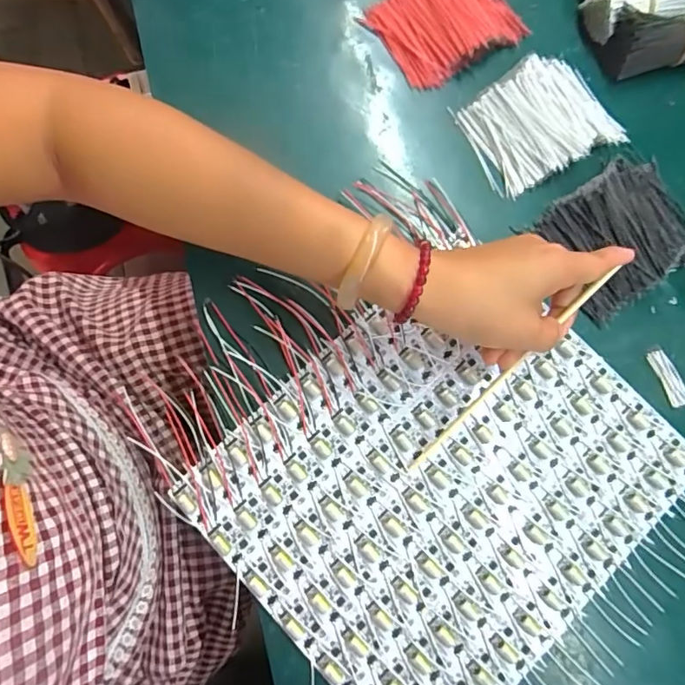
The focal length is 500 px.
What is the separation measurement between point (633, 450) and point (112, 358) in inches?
16.06

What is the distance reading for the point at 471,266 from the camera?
0.951ft

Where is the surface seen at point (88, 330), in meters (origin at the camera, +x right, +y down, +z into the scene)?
(-0.219, -0.011, 0.421)

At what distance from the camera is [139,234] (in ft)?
2.57

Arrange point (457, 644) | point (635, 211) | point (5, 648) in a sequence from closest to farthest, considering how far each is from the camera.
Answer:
point (5, 648) → point (457, 644) → point (635, 211)

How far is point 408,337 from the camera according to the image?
37.0 centimetres

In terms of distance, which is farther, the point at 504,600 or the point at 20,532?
the point at 504,600

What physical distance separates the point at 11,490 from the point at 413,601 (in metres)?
0.25

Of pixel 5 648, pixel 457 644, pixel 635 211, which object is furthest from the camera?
pixel 635 211

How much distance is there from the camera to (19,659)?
0.22 metres

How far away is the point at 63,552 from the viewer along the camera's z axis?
26.0 cm

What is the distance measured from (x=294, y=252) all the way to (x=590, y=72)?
32.4 cm

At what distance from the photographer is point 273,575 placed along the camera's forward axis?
32.7cm

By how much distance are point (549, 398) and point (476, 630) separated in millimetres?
165

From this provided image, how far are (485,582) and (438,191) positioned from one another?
28.5cm

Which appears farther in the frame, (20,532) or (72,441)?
(72,441)

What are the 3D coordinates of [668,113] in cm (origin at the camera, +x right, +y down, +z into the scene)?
(27.6, -19.5, 44.5)

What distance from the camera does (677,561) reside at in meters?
0.36

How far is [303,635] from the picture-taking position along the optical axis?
320 mm

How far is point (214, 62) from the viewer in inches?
15.92

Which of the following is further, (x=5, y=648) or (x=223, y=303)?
(x=223, y=303)

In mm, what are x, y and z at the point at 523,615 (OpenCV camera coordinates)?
(118, 180, 338)

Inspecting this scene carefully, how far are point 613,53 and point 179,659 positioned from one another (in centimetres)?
60.8
